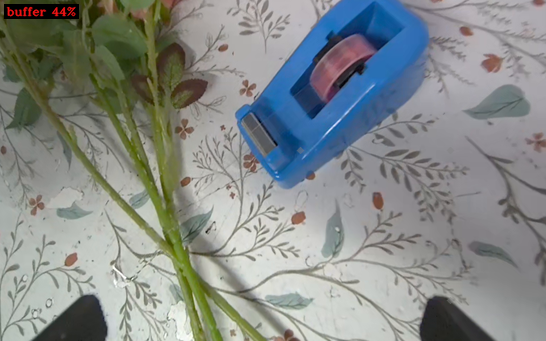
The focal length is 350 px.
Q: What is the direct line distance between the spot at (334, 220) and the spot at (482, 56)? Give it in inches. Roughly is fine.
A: 5 inches
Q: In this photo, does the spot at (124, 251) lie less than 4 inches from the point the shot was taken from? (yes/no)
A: no
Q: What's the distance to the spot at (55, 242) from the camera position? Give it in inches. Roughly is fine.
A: 11 inches
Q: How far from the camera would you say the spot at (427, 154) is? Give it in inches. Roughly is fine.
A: 9 inches
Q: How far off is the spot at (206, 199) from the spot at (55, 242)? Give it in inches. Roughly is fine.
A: 5 inches
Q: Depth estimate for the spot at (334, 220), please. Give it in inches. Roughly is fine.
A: 9 inches
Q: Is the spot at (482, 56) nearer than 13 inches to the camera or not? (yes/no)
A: yes
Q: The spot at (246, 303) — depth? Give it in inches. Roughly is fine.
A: 9 inches
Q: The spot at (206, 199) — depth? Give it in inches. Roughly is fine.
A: 10 inches
